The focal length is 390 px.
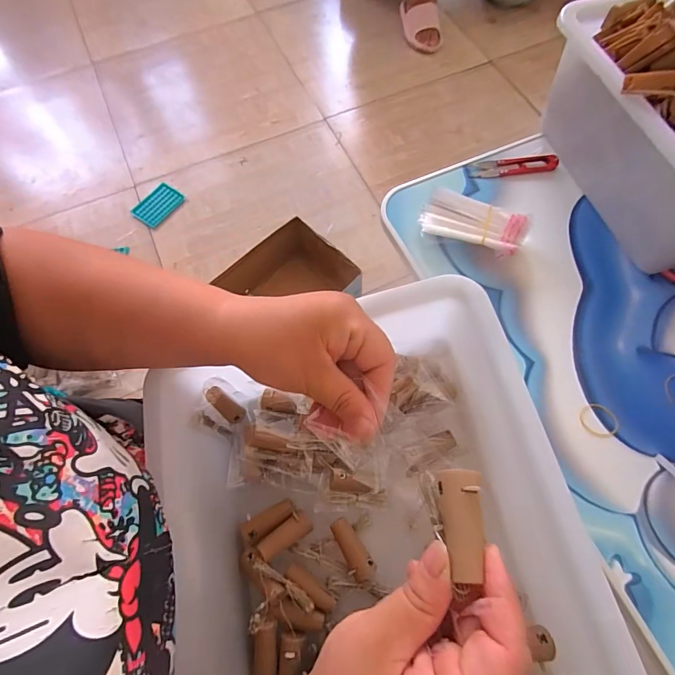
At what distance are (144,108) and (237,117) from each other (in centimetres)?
32.7

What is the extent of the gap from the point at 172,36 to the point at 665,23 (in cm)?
166.9

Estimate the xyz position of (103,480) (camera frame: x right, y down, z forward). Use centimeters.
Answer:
(-13.7, 8.4, 23.2)

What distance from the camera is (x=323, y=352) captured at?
9.08 inches

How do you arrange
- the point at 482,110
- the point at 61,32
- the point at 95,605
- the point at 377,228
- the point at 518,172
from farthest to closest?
1. the point at 61,32
2. the point at 482,110
3. the point at 377,228
4. the point at 518,172
5. the point at 95,605

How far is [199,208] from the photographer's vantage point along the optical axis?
1.128 m

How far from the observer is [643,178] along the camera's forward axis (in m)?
0.421

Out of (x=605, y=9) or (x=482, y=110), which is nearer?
(x=605, y=9)

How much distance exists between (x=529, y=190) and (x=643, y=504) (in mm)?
335

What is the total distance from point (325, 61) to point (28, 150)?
102.8 centimetres

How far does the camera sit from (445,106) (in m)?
1.259

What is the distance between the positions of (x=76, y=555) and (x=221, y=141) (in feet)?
4.143

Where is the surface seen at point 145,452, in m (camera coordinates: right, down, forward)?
(-0.154, 0.092, 0.317)

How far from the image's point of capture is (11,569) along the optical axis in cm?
18.5

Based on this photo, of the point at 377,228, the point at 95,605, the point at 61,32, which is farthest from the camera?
the point at 61,32

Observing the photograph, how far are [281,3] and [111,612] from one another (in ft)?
6.477

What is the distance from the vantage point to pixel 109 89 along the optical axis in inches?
53.51

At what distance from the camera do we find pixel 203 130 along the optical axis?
1.257 meters

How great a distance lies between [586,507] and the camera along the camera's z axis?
325mm

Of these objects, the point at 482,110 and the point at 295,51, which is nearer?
the point at 482,110

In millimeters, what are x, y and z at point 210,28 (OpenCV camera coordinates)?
(-466, -1135, 1451)

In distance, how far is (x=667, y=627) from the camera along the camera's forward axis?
0.959ft
